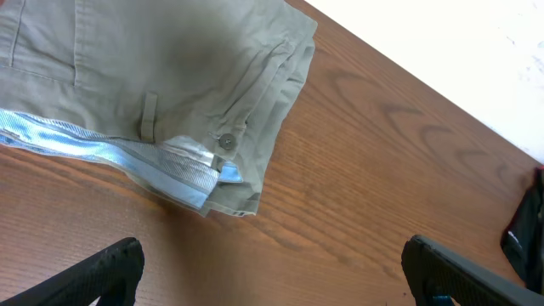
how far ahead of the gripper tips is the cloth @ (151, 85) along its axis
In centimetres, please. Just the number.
19.6
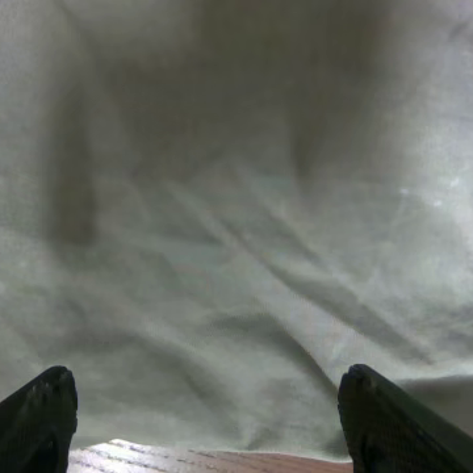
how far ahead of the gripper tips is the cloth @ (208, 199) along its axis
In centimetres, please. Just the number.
6.0
